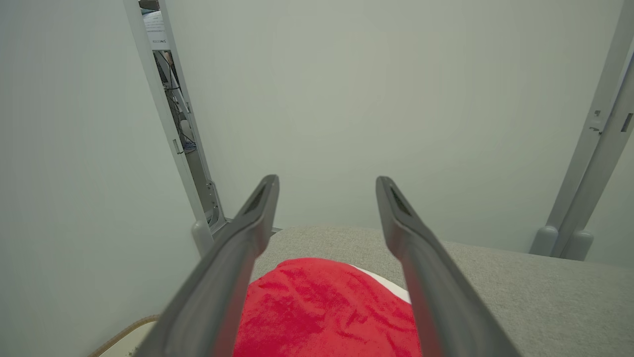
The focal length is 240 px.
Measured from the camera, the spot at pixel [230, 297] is 63 millimeters away.
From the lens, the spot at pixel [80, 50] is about 371 millimeters away.
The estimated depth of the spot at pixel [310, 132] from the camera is 648 millimeters.
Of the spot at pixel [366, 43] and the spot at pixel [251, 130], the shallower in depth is the spot at pixel [366, 43].
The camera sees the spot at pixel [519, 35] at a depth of 415 millimeters.
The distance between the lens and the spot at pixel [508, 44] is 426 millimeters.
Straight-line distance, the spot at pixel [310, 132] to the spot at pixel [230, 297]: 600 millimeters.
